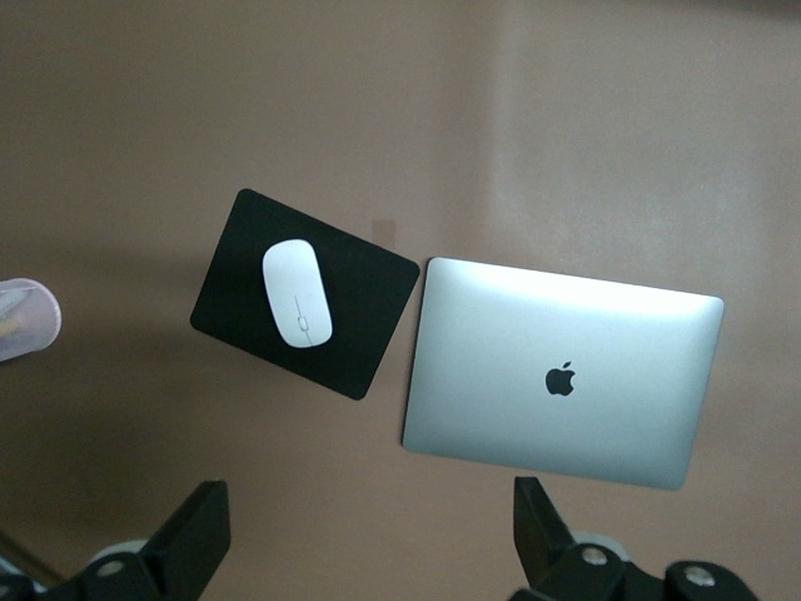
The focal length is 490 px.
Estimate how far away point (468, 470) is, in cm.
53.1
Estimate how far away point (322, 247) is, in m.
0.51
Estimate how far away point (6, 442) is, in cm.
55.4
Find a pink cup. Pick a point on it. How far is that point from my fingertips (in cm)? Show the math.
Where the fingertips would meet: pixel (374, 489), depth ≈ 16.4 cm
Pink cup: pixel (26, 318), depth ≈ 50.1 cm
Ahead = object depth − fingertip depth = 50.1 − 16.4 = 33.7 cm
Right of the fingertips ≈ -38.3 cm
Down from the fingertips ≈ -4.9 cm
Distance = √(ahead² + right² + down²) = √(33.7² + (-38.3)² + (-4.9)²) = 51.3 cm
